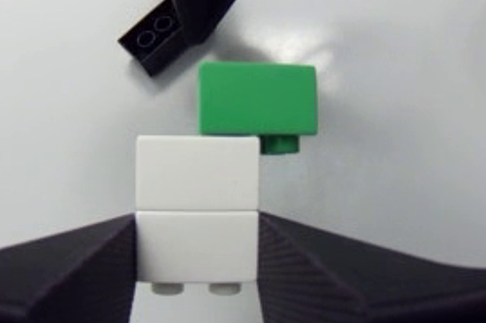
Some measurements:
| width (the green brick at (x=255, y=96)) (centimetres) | 1.9 |
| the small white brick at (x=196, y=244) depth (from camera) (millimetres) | 103 |
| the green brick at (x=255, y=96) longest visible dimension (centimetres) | 3.2 |
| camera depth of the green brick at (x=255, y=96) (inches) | 4.3 |
